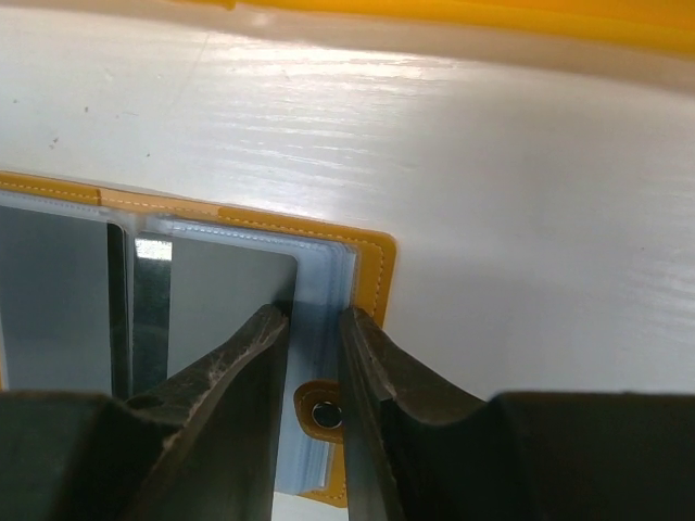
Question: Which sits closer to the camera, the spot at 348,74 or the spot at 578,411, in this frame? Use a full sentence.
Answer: Of the spot at 578,411 and the spot at 348,74, the one nearer the lens is the spot at 578,411.

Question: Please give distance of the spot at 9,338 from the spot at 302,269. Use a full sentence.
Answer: The 3D distance between the spot at 9,338 and the spot at 302,269 comes to 0.131 metres.

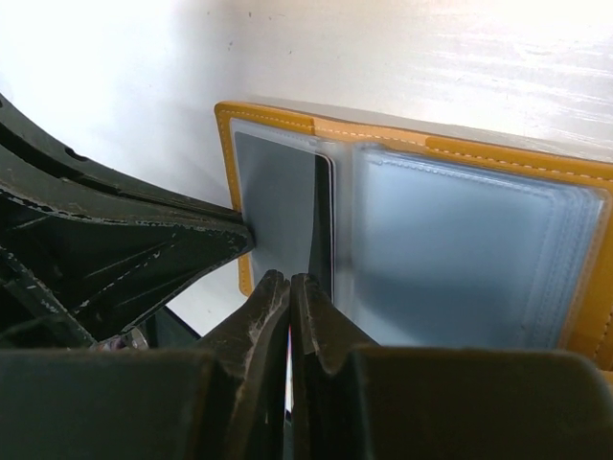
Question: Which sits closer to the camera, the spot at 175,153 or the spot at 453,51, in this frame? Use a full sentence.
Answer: Of the spot at 453,51 and the spot at 175,153, the one nearer the lens is the spot at 453,51.

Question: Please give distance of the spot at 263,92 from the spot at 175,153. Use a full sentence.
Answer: The 3D distance between the spot at 263,92 and the spot at 175,153 comes to 0.089 metres.

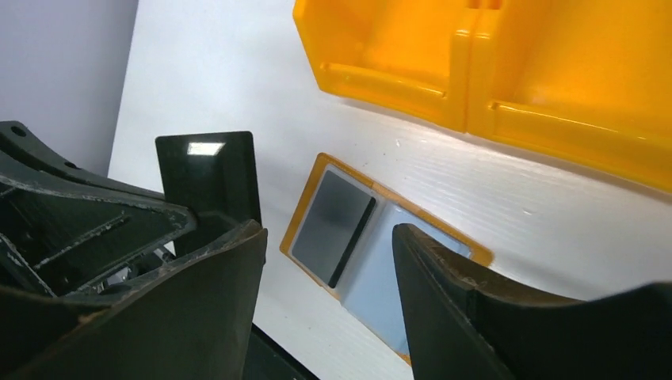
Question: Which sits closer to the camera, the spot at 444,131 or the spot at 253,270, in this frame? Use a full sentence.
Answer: Of the spot at 253,270 and the spot at 444,131, the one nearer the lens is the spot at 253,270.

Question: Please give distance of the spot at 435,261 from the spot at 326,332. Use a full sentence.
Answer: The 3D distance between the spot at 435,261 and the spot at 326,332 comes to 0.229 metres.

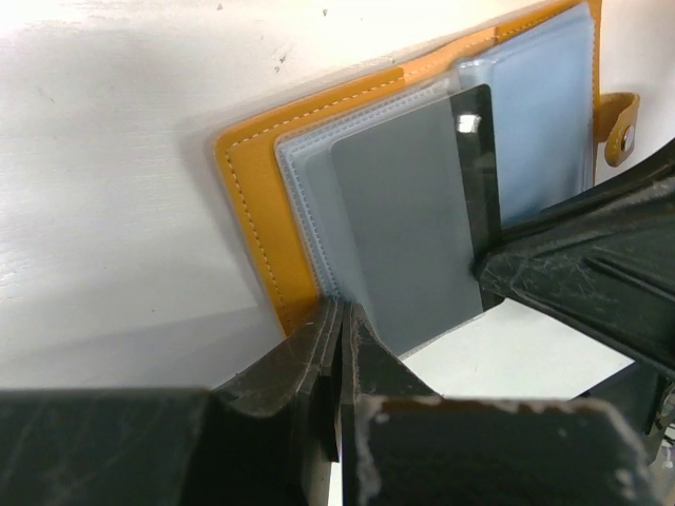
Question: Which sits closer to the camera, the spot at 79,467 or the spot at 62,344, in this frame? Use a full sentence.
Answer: Of the spot at 62,344 and the spot at 79,467, the one nearer the lens is the spot at 79,467.

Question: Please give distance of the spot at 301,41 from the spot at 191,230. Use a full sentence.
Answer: The 3D distance between the spot at 301,41 and the spot at 191,230 comes to 0.057 metres.

